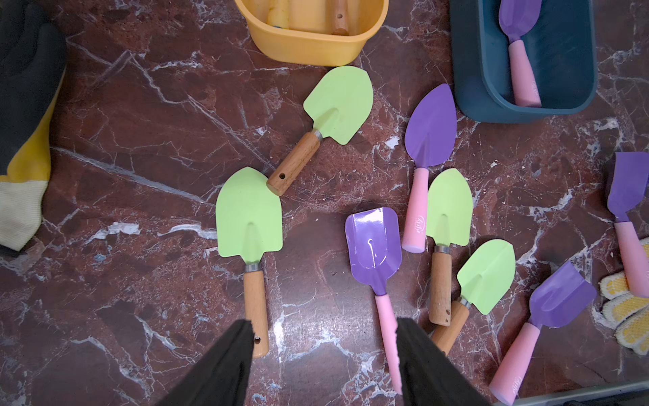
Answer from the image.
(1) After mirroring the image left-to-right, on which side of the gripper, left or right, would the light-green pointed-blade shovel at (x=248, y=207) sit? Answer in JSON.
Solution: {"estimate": "right"}
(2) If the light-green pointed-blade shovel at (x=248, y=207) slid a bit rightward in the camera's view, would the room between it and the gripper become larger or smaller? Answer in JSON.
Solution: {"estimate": "smaller"}
